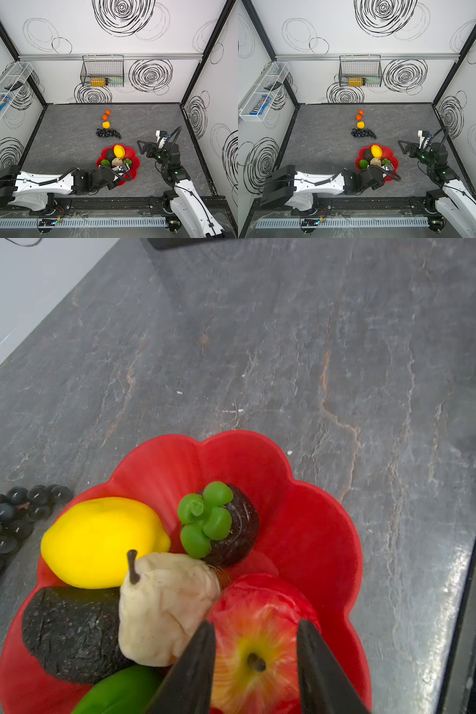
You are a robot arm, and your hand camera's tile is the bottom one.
Q1. Please estimate how far the red-and-yellow toy apple near (x=261, y=600) lies ahead of the gripper tips along its pointing axis. Round it.
A1. Approximately 0.03m.

Q2. Gripper aimed at the red-and-yellow toy apple near (x=261, y=600), within 0.04m?
A2. Yes.

